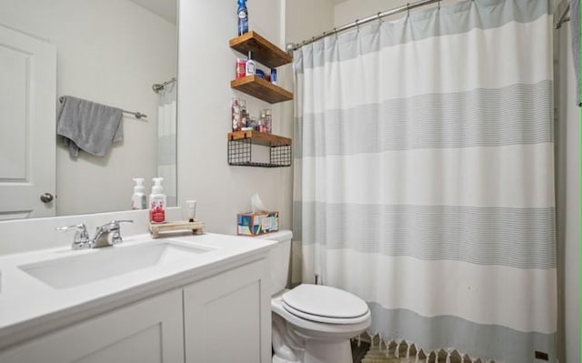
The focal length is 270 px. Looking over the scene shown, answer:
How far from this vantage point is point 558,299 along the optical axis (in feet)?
4.16

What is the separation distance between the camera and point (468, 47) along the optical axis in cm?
129

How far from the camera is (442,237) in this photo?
1.33m

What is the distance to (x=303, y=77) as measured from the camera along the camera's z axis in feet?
5.94

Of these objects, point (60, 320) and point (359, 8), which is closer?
point (60, 320)

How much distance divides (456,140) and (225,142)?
116 centimetres

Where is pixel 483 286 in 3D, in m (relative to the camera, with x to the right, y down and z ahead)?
(0.90, 0.49, 1.25)

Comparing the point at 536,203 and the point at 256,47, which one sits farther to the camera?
the point at 256,47

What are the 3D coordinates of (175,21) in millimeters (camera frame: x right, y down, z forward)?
(-518, -721, 1208)

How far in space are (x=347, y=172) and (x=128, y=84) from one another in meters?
1.15

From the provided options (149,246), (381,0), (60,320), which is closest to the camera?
(60,320)

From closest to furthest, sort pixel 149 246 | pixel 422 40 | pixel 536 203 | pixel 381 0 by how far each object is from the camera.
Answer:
pixel 149 246 < pixel 536 203 < pixel 422 40 < pixel 381 0

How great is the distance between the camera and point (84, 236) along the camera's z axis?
2.81 feet

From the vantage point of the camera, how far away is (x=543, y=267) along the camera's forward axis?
114 centimetres

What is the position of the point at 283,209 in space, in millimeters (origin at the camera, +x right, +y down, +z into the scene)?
(-53, 194, 1849)

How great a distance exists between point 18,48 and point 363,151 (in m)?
1.45

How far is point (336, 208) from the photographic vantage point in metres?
1.60

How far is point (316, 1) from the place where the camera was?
2162 mm

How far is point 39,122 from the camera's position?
844mm

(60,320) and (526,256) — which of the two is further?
(526,256)

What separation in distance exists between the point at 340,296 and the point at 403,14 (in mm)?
2086

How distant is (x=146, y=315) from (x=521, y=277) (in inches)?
57.5

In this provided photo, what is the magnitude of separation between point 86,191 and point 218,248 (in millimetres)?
520
